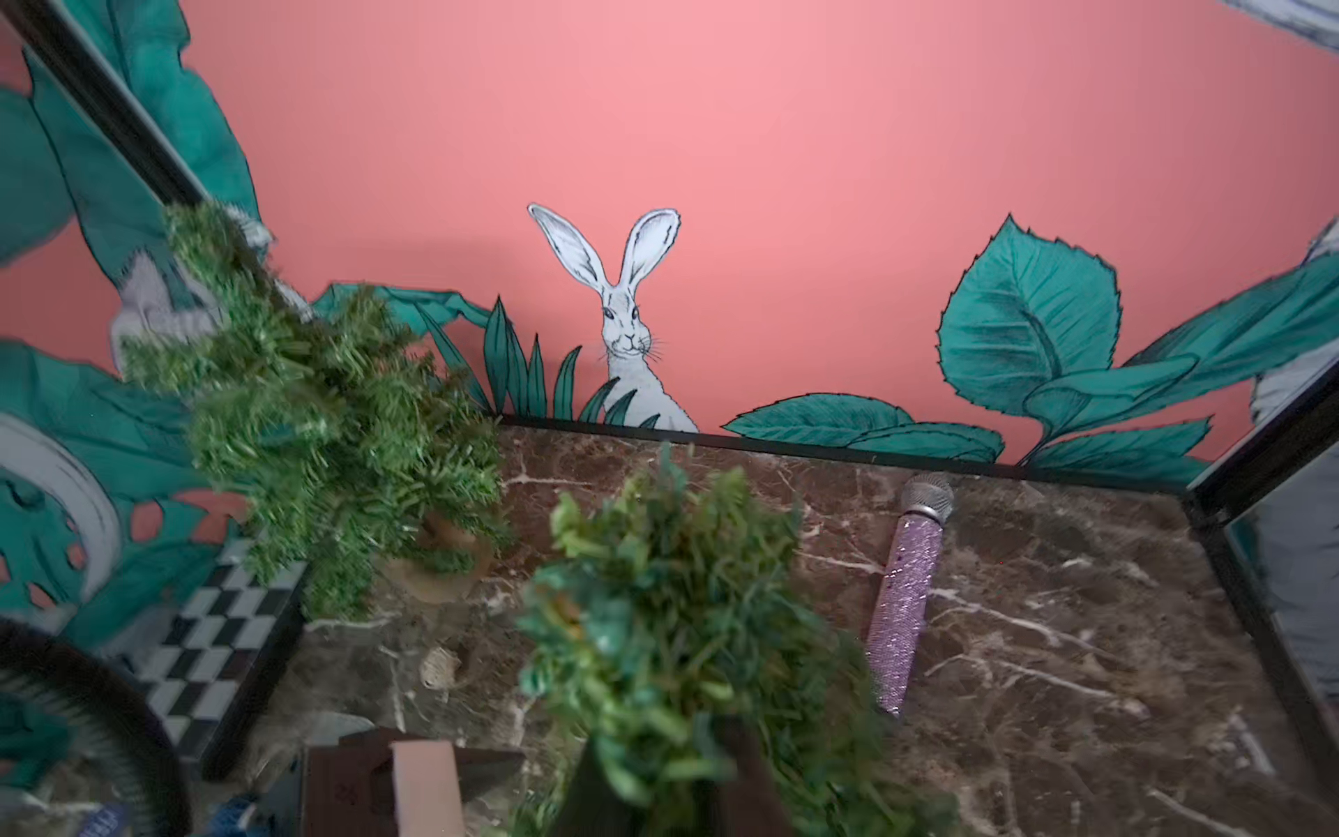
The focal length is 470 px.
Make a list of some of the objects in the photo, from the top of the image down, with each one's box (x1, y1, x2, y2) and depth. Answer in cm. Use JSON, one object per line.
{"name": "small artificial pine tree", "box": [126, 204, 505, 617], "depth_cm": 37.7}
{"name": "pink glitter microphone", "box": [865, 474, 953, 715], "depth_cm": 48.8}
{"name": "black and white chessboard", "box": [135, 563, 305, 778], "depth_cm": 49.7}
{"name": "beige seashell", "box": [420, 647, 460, 691], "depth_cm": 46.5}

